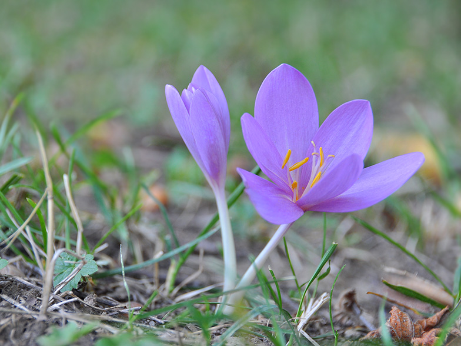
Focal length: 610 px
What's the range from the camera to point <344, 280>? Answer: The depth is 31.7 centimetres.
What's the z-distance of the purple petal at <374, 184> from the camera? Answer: That's 22.5 centimetres.
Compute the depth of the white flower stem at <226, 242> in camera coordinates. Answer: Approximately 24.1 centimetres.
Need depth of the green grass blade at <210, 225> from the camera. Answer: The green grass blade at <210, 225> sits about 27.4 centimetres away.
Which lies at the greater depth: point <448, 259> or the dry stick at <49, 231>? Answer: Looks like point <448, 259>.
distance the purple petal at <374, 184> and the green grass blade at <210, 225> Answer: It's about 8.1 centimetres.
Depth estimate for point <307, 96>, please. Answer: Depth: 23.9 centimetres.
